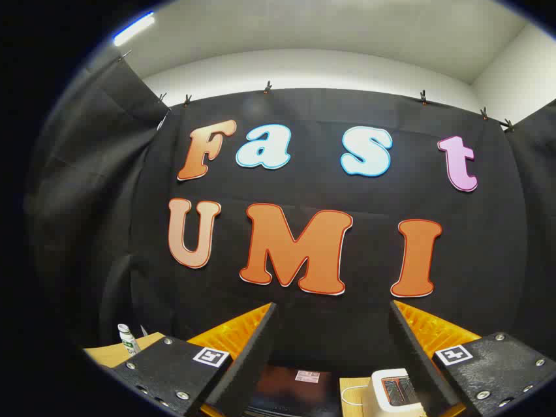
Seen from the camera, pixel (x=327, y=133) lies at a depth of 0.786 metres.
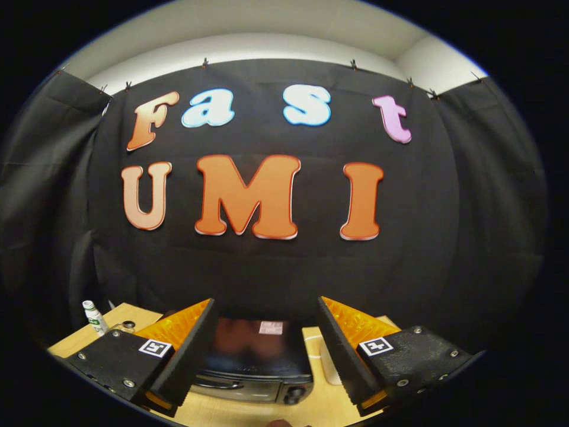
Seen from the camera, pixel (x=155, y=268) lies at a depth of 0.626 metres.
